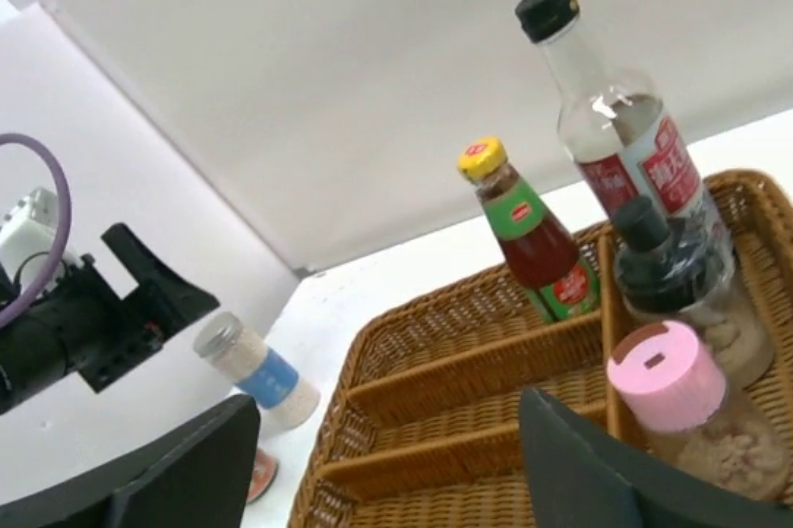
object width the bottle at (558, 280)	4 cm
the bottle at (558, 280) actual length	15 cm
